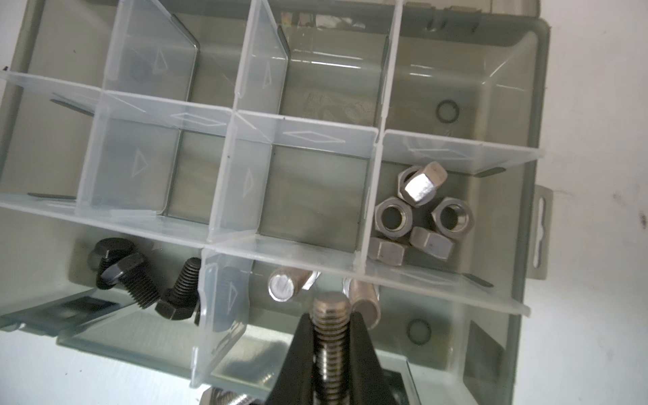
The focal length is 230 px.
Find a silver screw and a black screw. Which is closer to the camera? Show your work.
Silver screw: pixel (331, 307), depth ≈ 7.9 cm
Black screw: pixel (127, 272), depth ≈ 14.9 cm
Compare the depths: 7.9 < 14.9
Closer: silver screw
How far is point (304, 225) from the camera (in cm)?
15.9
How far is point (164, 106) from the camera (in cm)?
12.0
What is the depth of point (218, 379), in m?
0.112
